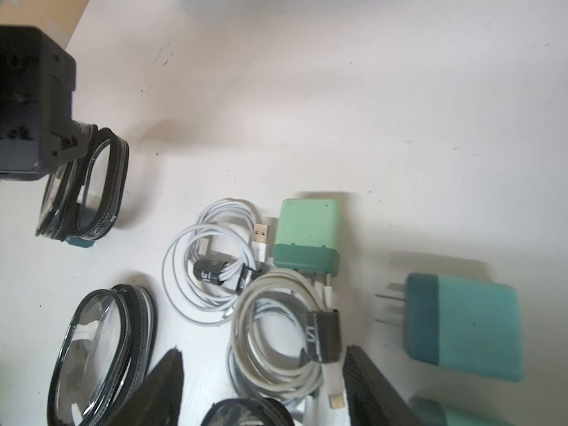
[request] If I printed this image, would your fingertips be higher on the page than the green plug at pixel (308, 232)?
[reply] no
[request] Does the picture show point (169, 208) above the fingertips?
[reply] yes
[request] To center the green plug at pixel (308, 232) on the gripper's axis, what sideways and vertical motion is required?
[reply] right 0.032 meters, then up 0.002 meters
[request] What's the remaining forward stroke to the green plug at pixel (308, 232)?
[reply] 0.086 meters
